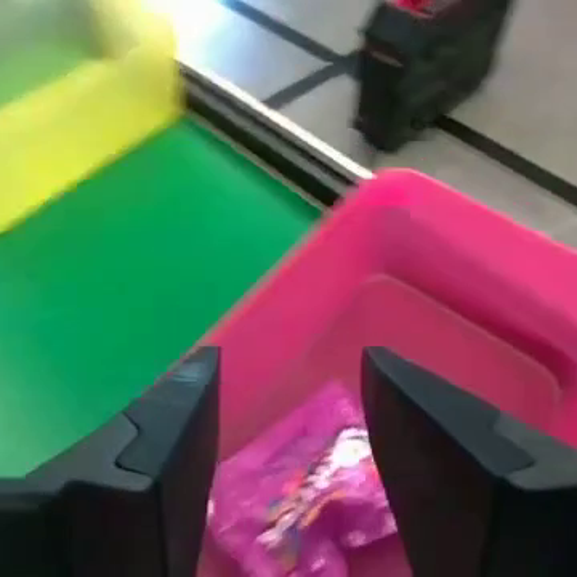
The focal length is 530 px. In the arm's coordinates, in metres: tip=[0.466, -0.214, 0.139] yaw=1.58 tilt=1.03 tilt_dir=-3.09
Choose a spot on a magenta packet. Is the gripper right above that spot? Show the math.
Magenta packet: pixel (302, 480)
Spot straight below the gripper: (305, 518)
Gap right in the image: about -0.001 m
Gap up in the image: about 0.015 m
Image right, in the arm's axes = (cos(yaw), sin(yaw)) = (cos(1.58), sin(1.58)) = (-0.009, 1.000)
Image up, in the arm's axes = (-sin(yaw), cos(yaw)) = (-1.000, -0.009)
Move = gap right * image right + gap up * image up = -0.001 * (-0.009, 1.000) + 0.015 * (-1.000, -0.009) = (-0.015, -0.001) m
Target = tip + move = (0.466, -0.214) + (-0.015, -0.001) = (0.451, -0.215) m
Distance to move = sqrt((-0.015)^2 + (-0.001)^2) = 0.015 m
Lined up (within 0.02 m)? 0.015 < 0.02, so yes
